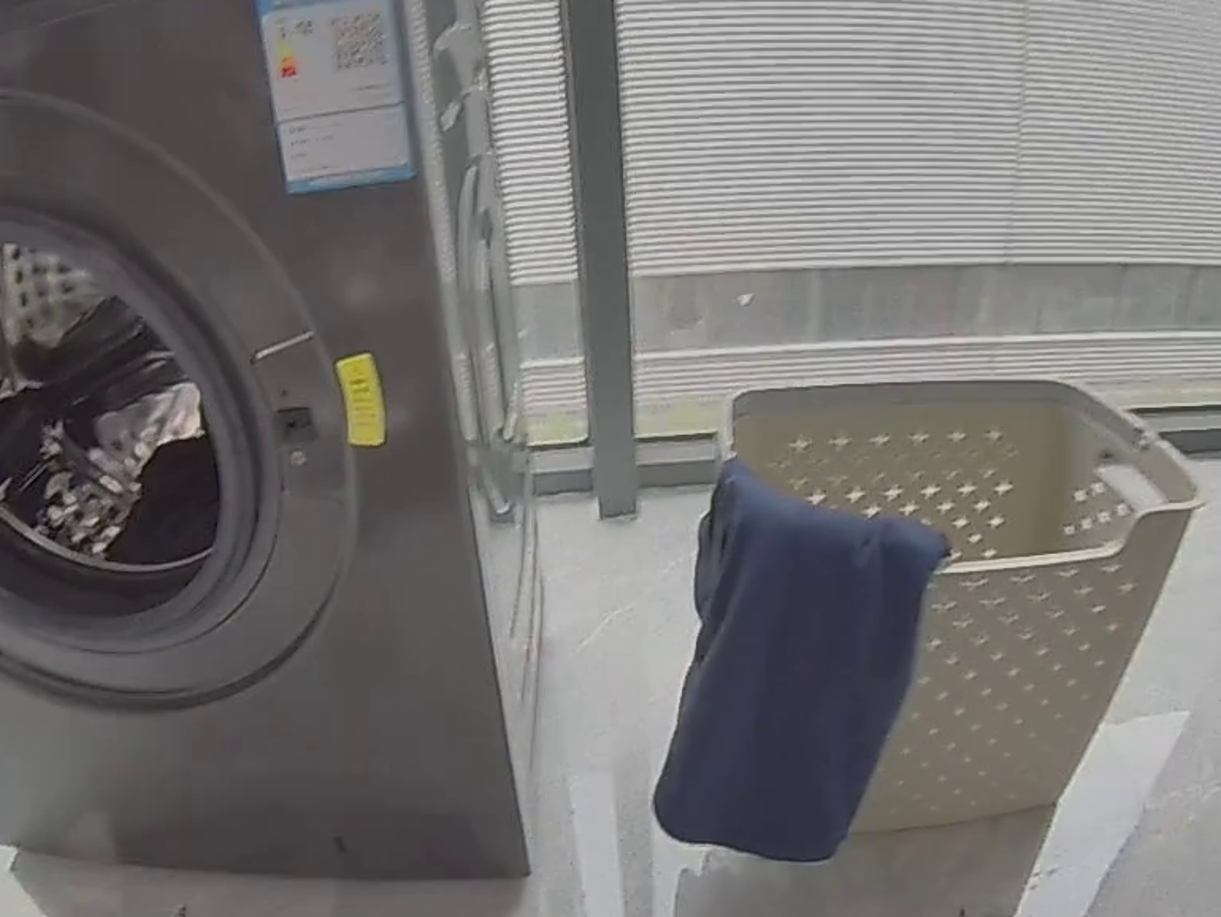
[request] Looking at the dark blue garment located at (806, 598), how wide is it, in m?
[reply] approximately 0.151 m
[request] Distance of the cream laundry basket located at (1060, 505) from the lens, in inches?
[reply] approximately 29.4 in
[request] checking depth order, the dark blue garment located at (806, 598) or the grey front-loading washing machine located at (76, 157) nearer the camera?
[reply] the grey front-loading washing machine
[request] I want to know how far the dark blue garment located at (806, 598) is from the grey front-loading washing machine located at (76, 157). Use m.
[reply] approximately 0.522 m
